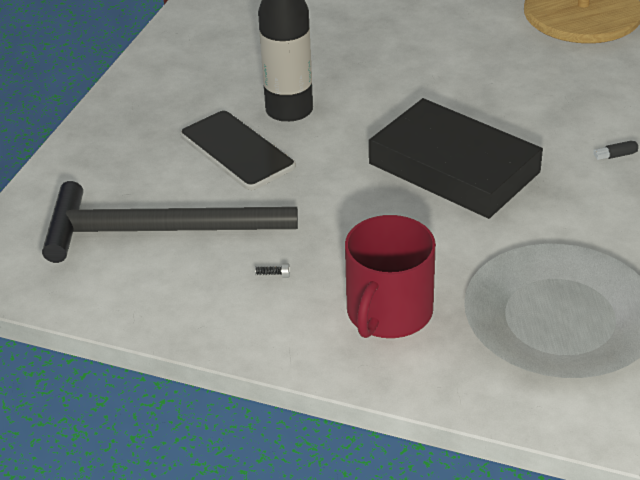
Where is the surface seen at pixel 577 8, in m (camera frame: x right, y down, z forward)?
(0.349, -0.314, 1.684)

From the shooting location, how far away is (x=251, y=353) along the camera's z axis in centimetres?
123.3

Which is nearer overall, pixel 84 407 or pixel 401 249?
pixel 401 249

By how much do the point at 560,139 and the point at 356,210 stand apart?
0.904 feet

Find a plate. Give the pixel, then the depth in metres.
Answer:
[557,310], 1.258 metres

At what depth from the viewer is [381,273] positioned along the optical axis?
118.7cm

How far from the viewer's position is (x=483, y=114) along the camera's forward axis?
1.528 meters

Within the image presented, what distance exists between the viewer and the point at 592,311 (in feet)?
4.119

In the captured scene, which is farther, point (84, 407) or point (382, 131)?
point (84, 407)

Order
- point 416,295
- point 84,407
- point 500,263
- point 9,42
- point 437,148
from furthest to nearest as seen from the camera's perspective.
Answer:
point 9,42
point 84,407
point 437,148
point 500,263
point 416,295

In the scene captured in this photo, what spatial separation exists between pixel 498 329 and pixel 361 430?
1.106m

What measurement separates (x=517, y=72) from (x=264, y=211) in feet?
1.423

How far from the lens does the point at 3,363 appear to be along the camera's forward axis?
8.081ft

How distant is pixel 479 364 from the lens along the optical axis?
1211mm

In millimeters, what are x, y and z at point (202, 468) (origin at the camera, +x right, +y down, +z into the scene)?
(-212, 413, 2247)

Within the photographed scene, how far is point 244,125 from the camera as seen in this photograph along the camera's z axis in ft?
4.965

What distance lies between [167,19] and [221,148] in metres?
0.329

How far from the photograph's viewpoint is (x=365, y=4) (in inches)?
68.43

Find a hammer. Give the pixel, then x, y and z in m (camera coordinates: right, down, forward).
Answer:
(151, 220), at (-0.185, -0.021, 1.363)
